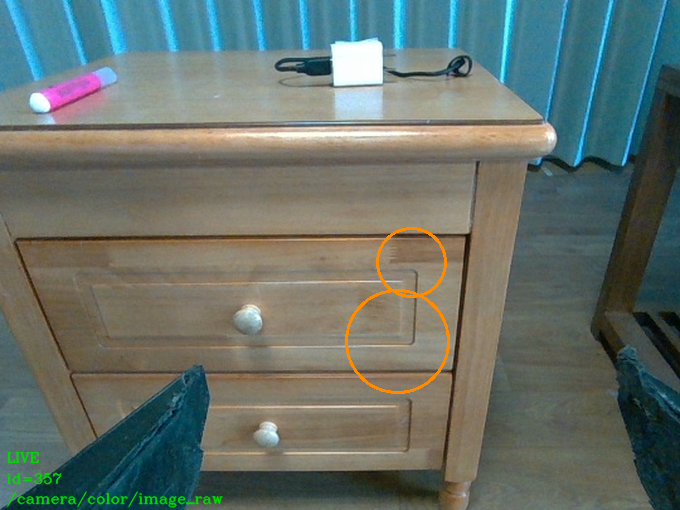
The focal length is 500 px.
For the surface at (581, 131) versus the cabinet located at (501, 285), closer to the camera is the cabinet located at (501, 285).
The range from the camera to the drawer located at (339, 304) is 43 cm.
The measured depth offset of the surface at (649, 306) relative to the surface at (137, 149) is 54 cm.
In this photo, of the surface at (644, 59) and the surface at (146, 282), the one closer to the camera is the surface at (146, 282).
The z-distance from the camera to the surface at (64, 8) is 148 cm.
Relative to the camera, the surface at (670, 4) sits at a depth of 147 cm.
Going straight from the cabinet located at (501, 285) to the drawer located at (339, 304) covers 14 cm.
